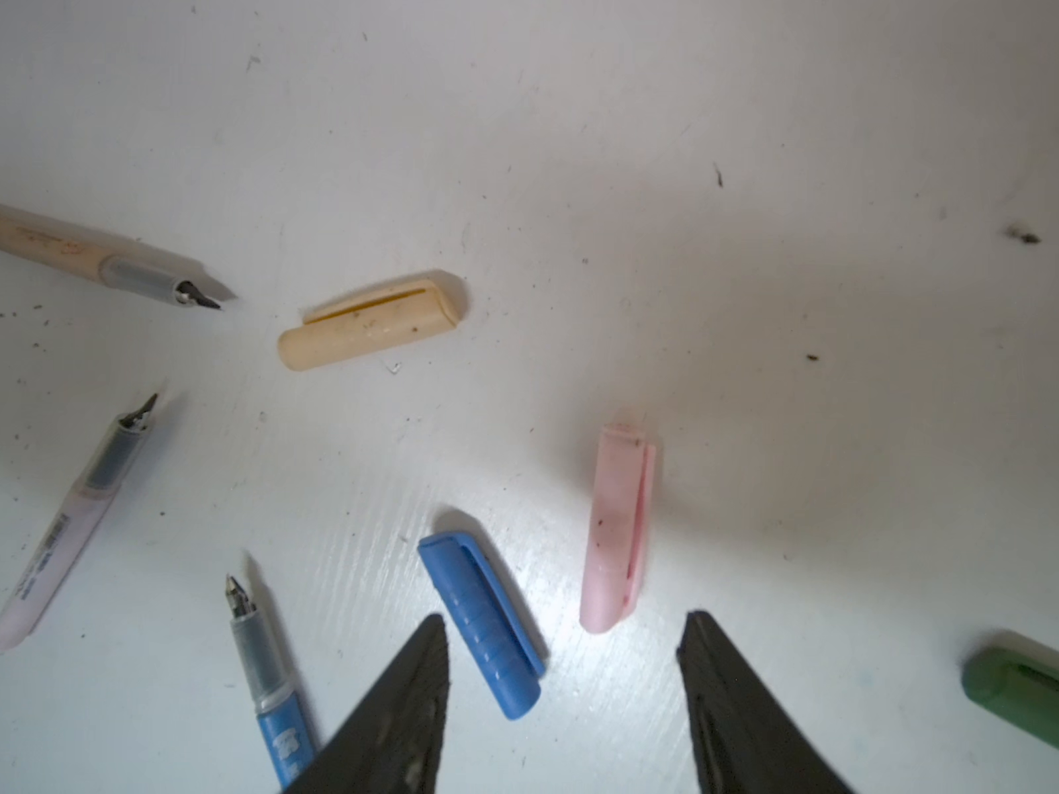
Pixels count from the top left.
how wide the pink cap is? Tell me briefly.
roughly 0.018 meters
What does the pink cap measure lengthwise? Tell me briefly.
0.061 meters end to end.
